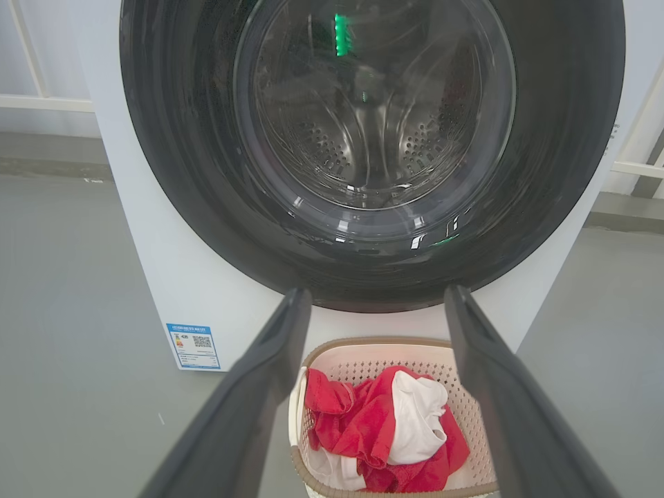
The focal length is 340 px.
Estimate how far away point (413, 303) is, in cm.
47.4
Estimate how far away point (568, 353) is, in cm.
79.1
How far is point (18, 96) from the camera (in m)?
1.084
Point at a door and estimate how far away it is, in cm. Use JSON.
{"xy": [176, 172], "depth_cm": 36.0}
